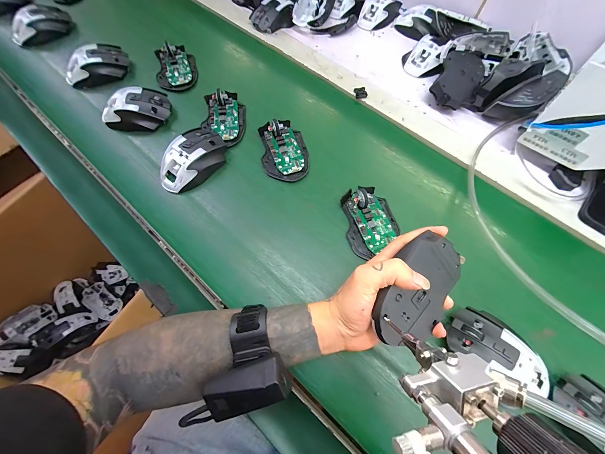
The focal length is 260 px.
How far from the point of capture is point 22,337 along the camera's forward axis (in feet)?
2.129

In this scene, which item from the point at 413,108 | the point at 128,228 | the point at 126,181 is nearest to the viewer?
the point at 128,228

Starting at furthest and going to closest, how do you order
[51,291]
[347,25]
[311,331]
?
1. [51,291]
2. [347,25]
3. [311,331]

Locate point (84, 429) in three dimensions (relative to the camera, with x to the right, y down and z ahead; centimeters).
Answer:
(-16.7, 15.6, 19.8)

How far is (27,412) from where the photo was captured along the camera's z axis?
18.2 cm

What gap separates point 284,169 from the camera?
1.333 feet

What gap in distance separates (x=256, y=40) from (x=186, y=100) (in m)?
0.211

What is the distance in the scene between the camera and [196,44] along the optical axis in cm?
53.8

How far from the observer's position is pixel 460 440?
4.56 inches

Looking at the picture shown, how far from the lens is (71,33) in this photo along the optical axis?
1.797ft

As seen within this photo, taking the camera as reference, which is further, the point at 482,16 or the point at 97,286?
the point at 97,286

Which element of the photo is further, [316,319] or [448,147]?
[448,147]

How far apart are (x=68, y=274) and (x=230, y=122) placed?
0.653 metres

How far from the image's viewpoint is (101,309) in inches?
28.53

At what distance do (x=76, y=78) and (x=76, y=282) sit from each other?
0.539 m

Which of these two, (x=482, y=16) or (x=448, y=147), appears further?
(x=482, y=16)

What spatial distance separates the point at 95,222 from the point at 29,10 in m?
0.553

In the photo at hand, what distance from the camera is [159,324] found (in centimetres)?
25.5

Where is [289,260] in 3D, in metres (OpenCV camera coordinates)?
(-0.018, 0.046, 0.357)

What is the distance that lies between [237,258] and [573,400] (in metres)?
0.411

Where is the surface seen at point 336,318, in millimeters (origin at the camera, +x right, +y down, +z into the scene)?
(32, 86, 243)

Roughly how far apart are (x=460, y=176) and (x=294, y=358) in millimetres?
367

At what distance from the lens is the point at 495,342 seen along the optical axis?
283mm
